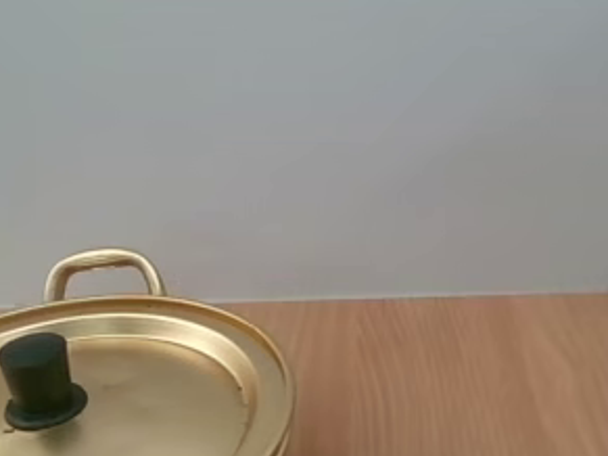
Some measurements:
Query: How far does the black knob seen at (40, 383) lie from the point of view of this shot?
Result: 262 millimeters
Query: Checking: how far is the spot at pixel (450, 147) from my camera right now?
Result: 458 millimeters
Query: how far away is the spot at pixel (389, 97) from the camera in this shot
Result: 450 millimeters
Query: What's the depth to the spot at pixel (443, 392)?
Result: 400 millimeters
Query: What's the as-the-crow-flies distance from the spot at pixel (389, 97) to the black knob seen at (40, 383)?
Result: 259 millimeters
Query: Depth reading at the spot at pixel (53, 327)?
Result: 340 millimeters
